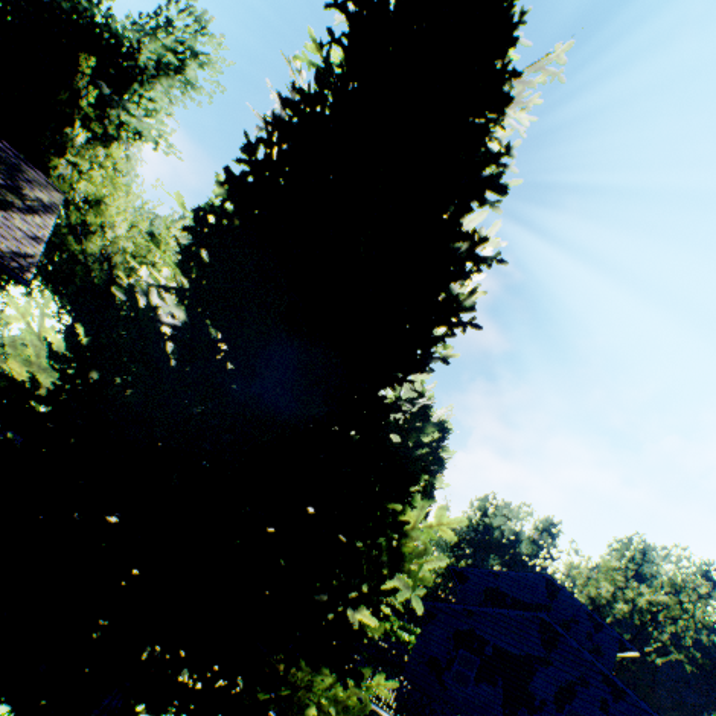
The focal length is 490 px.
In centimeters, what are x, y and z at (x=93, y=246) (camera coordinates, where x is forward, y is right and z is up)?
(1931, -1007, 412)

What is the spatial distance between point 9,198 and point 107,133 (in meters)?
11.0

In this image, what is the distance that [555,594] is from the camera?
102ft

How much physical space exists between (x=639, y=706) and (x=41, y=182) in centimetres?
3136

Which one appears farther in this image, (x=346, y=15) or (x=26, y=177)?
(x=26, y=177)

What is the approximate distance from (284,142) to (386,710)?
67.9 ft

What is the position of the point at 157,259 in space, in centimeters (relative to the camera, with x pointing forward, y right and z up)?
(2306, -915, 433)

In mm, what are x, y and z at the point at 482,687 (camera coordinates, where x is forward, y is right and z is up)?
(21212, 5829, -15492)

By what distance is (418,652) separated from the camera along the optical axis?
22.6 meters

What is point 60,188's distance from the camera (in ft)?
60.5

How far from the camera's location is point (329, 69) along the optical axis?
7.38 m

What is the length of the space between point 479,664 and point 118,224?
2511 cm

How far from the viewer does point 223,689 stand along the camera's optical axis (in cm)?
606

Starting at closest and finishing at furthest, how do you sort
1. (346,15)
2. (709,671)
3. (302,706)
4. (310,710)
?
(302,706), (310,710), (346,15), (709,671)

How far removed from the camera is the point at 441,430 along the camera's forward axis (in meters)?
54.5

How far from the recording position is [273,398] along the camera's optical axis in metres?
5.65

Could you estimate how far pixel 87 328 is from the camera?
172 ft

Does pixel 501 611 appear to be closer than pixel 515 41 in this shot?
No

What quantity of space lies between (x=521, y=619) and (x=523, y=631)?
54 cm

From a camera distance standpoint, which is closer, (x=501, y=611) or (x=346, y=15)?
(x=346, y=15)

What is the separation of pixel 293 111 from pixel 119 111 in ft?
66.4

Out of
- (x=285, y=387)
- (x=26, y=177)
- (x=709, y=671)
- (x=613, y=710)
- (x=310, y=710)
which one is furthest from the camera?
(x=709, y=671)

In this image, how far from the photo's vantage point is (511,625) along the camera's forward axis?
22.3 meters
